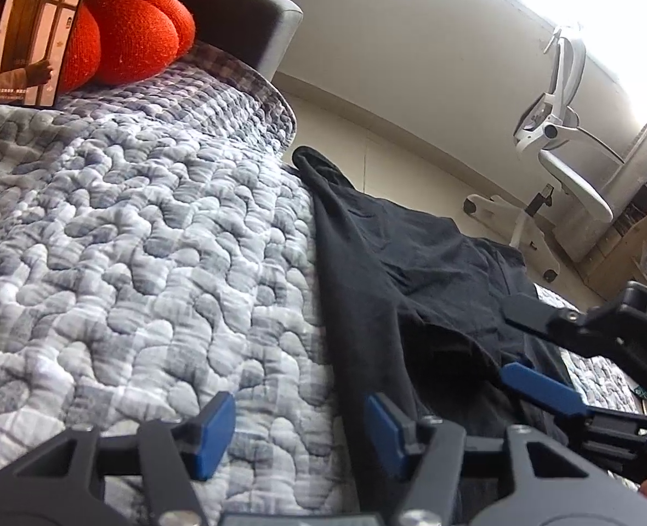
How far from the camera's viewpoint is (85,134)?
0.757 feet

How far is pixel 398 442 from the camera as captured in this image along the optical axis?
3.93 inches

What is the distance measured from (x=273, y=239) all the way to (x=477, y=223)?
66.77 inches

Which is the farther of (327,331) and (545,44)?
(545,44)

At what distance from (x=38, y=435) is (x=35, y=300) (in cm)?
6.4

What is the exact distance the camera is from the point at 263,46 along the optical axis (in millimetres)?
549

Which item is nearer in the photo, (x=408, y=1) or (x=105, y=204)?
(x=105, y=204)

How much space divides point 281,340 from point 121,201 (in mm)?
118

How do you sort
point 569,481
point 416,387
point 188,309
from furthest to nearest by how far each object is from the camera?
point 416,387
point 188,309
point 569,481

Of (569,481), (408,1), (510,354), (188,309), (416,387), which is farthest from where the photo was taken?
(408,1)

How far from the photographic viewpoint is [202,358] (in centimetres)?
16.6

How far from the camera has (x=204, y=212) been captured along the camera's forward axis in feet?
0.754

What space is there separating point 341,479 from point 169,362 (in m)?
0.089

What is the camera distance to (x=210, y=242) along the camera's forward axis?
8.49 inches

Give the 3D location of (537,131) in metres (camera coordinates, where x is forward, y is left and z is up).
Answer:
(1.386, -0.831, 0.525)

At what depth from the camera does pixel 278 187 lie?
28.7 centimetres

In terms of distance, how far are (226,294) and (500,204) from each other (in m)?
1.834

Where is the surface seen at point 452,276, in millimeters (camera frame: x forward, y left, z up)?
(308, -100, -9)

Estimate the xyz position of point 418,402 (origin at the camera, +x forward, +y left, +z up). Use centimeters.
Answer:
(19.6, -4.9, -6.9)

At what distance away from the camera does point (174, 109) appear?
1.277 feet

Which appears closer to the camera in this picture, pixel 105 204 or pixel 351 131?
pixel 105 204

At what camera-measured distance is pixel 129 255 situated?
184 mm

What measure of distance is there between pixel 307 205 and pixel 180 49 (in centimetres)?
31.8
